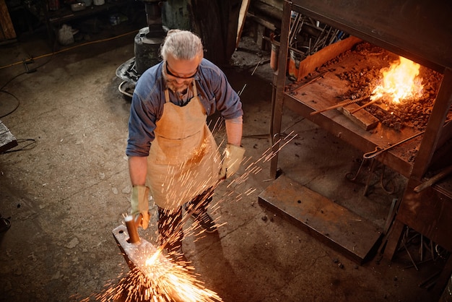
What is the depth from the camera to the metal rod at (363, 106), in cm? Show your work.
Opposite edges: (350, 113), (379, 98)
Real size across the view ≈ 28.7 cm
Size in pixels = √((379 - 350)² + (113 - 98)²) = 33 px
Focal length ≈ 420 px
Distance from the camera = focal length × real size / size in pixels = 420 × 28.7 / 33 = 365.3 cm
